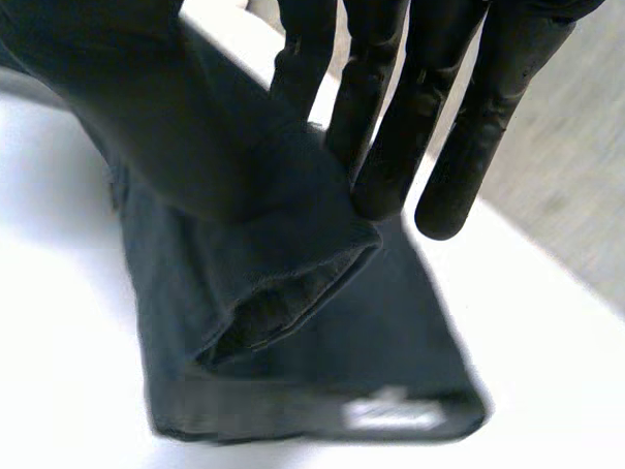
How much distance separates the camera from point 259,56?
around 0.753 meters
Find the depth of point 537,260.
around 0.624 meters
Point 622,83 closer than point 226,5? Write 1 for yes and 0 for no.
1
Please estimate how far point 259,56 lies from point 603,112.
around 0.566 meters
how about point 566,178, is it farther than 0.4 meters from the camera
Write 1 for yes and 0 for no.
1
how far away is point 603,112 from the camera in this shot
around 0.567 meters
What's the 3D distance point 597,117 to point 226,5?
around 0.754 meters
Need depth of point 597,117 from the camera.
around 0.572 meters
